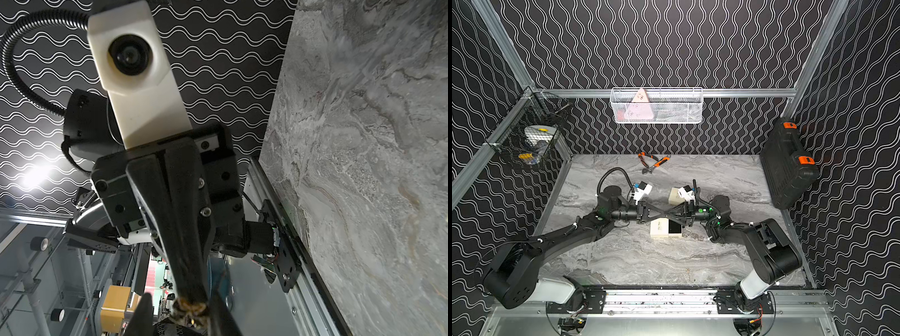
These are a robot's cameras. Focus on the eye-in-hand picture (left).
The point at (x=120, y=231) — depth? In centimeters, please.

17.1

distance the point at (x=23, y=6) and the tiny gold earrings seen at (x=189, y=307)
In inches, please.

30.5

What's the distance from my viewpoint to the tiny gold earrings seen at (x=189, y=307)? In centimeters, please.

9.1

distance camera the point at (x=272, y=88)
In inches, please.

27.3

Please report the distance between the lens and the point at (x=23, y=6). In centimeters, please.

50.0

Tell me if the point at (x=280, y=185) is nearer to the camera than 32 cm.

no

